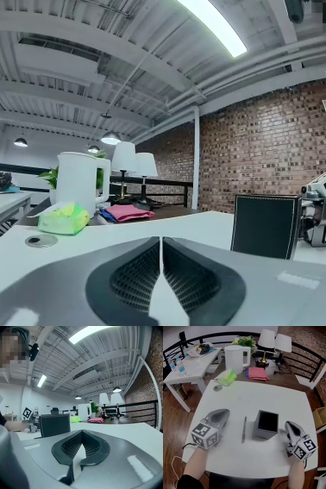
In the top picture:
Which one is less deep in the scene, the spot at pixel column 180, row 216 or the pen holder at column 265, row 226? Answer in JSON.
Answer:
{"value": "pen holder at column 265, row 226"}
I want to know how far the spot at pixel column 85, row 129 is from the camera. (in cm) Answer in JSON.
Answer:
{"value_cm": 444.8}
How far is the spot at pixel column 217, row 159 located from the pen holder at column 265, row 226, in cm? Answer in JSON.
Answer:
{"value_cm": 227.5}
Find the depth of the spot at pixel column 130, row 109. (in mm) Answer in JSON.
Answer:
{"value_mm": 3814}
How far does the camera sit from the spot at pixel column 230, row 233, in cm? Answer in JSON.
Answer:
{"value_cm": 32.2}
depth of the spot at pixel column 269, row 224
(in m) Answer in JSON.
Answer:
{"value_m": 0.142}
